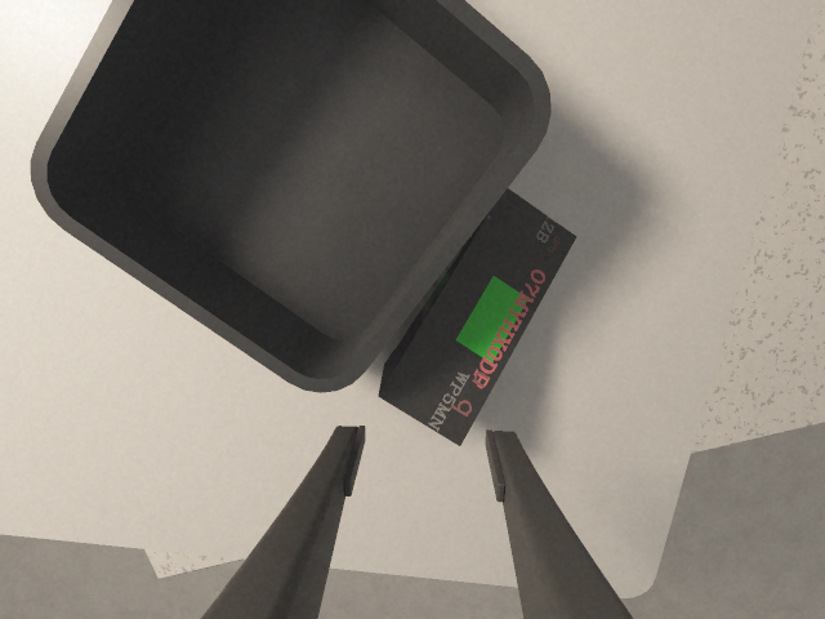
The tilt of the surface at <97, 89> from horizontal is 90°.
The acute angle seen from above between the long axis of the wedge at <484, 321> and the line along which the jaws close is 57°.
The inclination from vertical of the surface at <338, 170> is 90°.
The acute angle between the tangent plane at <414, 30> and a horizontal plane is 90°.
